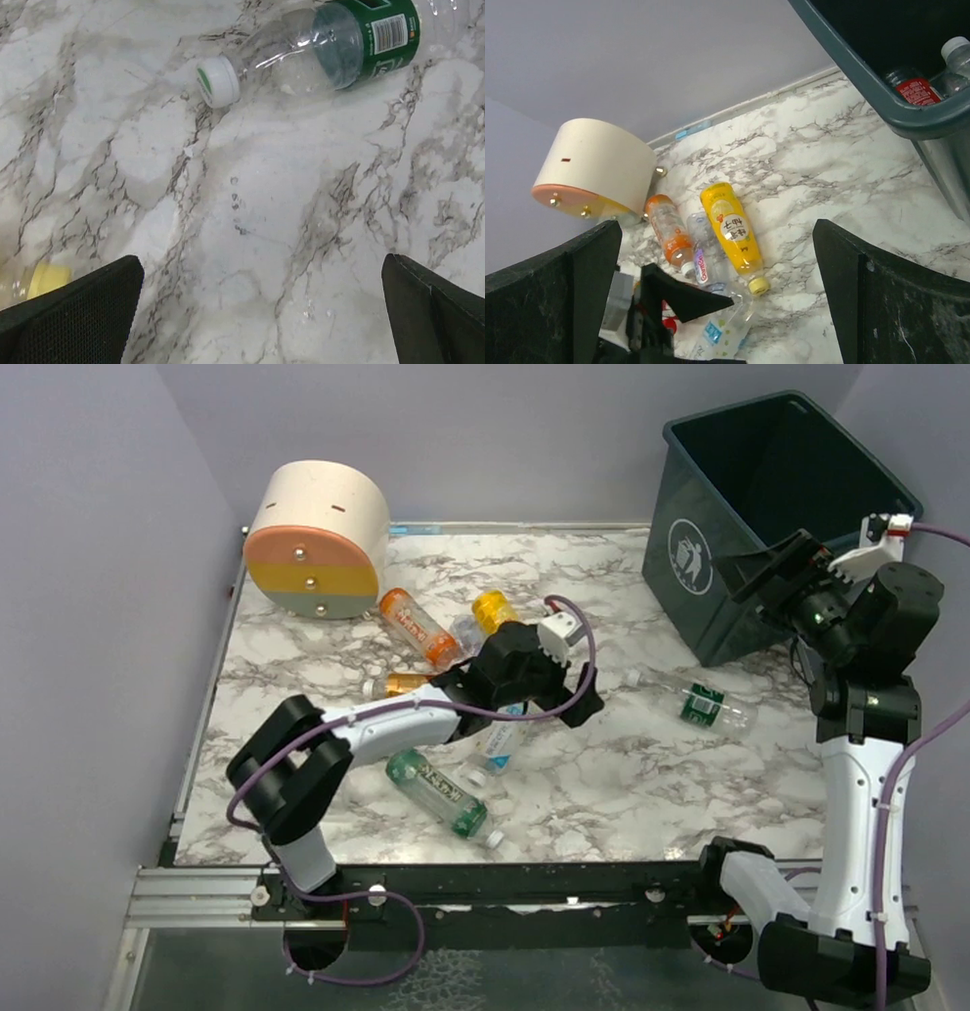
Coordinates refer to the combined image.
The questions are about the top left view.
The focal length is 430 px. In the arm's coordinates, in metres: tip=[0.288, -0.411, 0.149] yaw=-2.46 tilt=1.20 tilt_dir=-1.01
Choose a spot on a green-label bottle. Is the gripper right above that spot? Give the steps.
Green-label bottle: pixel (351, 36)
Where the gripper would land: (207, 302)
Error right in the picture ~ 0.083 m
Error up in the picture ~ 0.177 m
Picture right, in the arm's axes = (cos(yaw), sin(yaw)) = (cos(-2.46), sin(-2.46)) = (-0.777, -0.630)
Picture up, in the arm's axes = (-sin(yaw), cos(yaw)) = (0.630, -0.777)
Move = error right * picture right + error up * picture up = 0.083 * (-0.777, -0.630) + 0.177 * (0.630, -0.777) = (0.047, -0.190) m
Goal = tip + move = (0.288, -0.411) + (0.047, -0.190) = (0.335, -0.601) m
Length of the move = sqrt(0.047**2 + (-0.190)**2) = 0.196 m
Lined up (within 0.02 m)? 0.196 >= 0.02, so no
